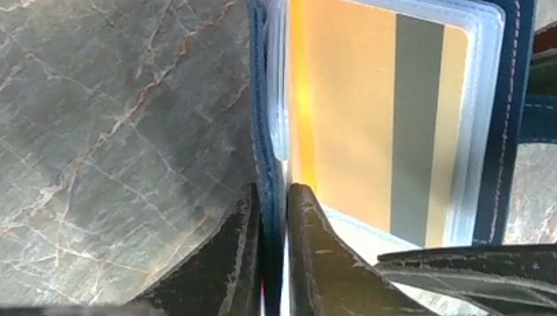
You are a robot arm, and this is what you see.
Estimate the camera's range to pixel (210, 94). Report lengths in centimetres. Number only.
19.1
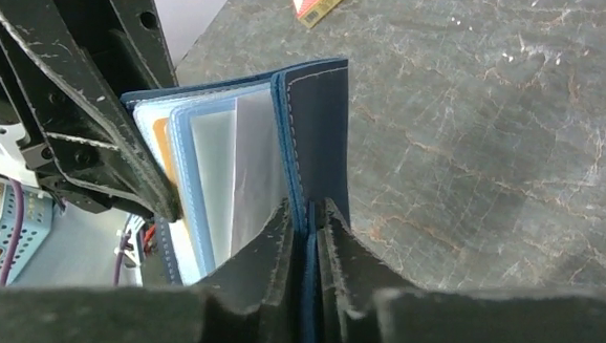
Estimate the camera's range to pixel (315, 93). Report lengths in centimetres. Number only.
13.4
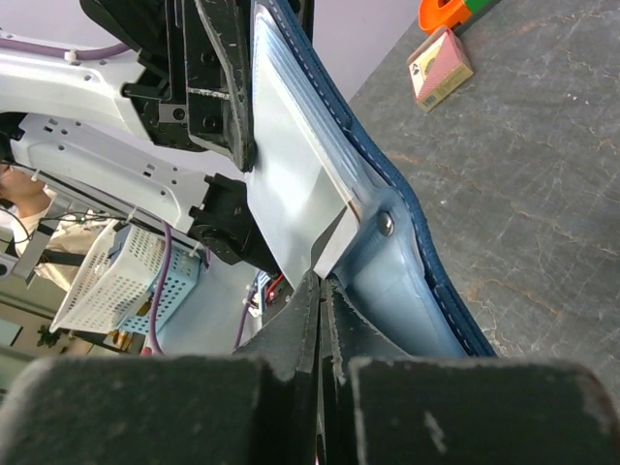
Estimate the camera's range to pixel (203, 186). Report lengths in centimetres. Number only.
49.7
